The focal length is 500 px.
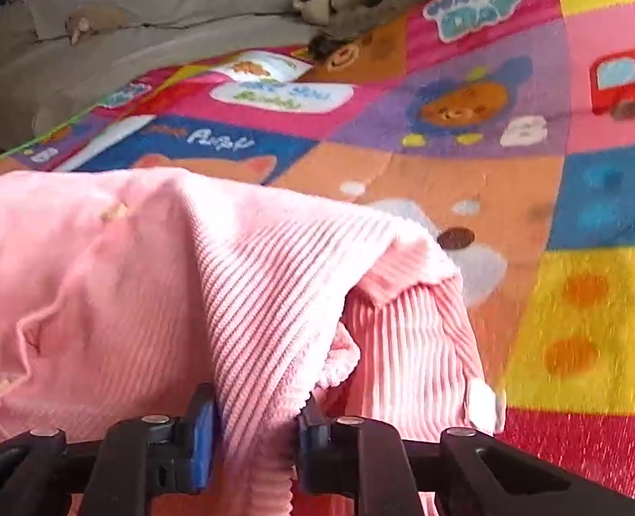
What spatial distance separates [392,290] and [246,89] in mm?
395

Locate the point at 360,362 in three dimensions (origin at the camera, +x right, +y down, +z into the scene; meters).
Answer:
(0.013, 0.032, 0.153)

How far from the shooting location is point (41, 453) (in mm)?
70

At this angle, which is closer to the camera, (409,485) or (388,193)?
(409,485)

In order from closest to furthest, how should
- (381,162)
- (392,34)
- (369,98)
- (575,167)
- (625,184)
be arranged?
(625,184) → (575,167) → (381,162) → (369,98) → (392,34)

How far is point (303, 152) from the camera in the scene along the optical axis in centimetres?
38.7

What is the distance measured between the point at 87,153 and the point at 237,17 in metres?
1.008

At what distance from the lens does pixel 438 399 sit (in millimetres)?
155

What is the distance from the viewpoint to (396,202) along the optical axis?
31.4 cm

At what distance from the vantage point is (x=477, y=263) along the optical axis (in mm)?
255

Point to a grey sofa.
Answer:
[123, 43]

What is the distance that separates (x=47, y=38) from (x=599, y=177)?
2222 millimetres

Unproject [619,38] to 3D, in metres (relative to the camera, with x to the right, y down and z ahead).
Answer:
(0.257, -0.182, 0.338)

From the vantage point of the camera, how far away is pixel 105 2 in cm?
160.9

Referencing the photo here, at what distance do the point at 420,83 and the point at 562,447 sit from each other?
42.6 centimetres

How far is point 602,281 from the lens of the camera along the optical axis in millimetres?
206

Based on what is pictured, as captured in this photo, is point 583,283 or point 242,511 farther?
point 583,283

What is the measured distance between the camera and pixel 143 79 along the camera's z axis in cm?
94.1
